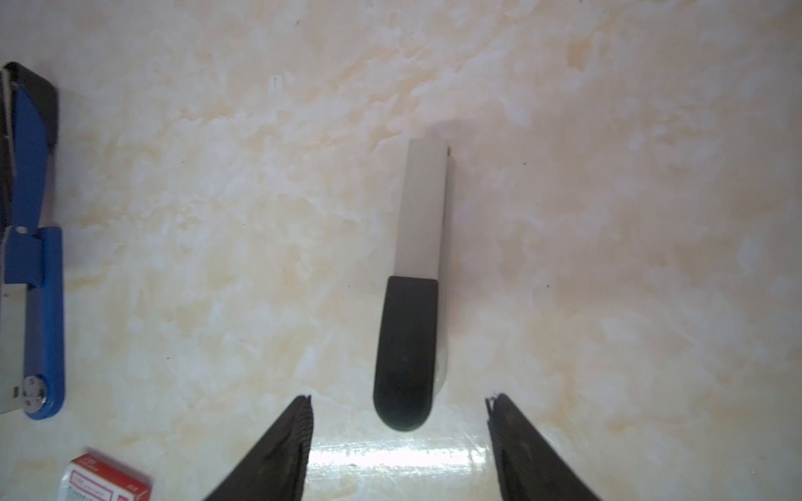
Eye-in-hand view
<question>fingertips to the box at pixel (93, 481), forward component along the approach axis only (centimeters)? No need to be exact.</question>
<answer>approximately 6 centimeters</answer>
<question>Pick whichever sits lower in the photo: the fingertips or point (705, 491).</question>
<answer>point (705, 491)</answer>
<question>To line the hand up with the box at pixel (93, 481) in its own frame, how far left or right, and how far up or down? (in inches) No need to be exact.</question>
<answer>left 9 inches; down 6 inches</answer>
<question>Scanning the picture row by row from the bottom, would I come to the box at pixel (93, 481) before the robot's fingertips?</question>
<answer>yes</answer>
